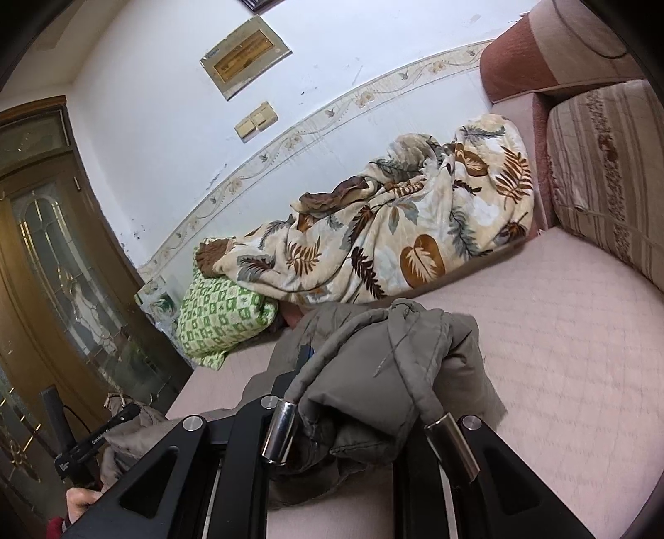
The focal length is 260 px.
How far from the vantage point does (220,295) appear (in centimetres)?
76.5

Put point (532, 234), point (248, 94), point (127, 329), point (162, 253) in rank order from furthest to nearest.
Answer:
point (162, 253) → point (127, 329) → point (248, 94) → point (532, 234)

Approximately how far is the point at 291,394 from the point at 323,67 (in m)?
0.993

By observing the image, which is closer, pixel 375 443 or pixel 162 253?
pixel 375 443

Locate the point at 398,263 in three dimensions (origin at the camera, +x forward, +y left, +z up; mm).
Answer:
(601, -172, 55)

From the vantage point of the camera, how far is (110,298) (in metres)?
0.967

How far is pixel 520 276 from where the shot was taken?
1.405ft

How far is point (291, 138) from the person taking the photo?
808mm

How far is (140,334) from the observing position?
3.483ft

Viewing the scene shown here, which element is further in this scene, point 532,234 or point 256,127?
point 256,127

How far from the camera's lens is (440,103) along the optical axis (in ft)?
2.098

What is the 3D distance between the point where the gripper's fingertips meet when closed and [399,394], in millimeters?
54

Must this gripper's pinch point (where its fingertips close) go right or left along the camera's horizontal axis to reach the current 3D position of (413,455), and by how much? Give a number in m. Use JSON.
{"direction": "right", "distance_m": 0.028}

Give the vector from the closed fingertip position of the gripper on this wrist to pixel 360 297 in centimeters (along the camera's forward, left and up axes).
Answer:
(53.5, -8.6, 0.4)

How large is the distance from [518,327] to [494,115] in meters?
0.585

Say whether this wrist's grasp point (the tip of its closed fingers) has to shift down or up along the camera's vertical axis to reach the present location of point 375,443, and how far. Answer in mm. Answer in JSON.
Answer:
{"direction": "down", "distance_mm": 19}

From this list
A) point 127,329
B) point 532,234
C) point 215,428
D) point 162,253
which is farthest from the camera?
point 162,253

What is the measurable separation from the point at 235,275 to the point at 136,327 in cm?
83.3

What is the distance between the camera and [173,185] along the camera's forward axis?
979mm

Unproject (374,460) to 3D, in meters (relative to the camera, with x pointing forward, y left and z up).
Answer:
(0.073, -0.017, -0.062)

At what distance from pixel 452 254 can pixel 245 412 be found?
1.816 feet

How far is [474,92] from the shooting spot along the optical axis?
1.910ft

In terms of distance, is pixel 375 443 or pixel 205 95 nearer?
pixel 375 443

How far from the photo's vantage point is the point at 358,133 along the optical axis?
75.8 cm

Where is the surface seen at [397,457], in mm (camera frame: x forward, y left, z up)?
(72, -25, -61)

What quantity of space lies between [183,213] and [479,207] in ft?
3.879

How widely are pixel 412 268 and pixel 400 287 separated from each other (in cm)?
5.6
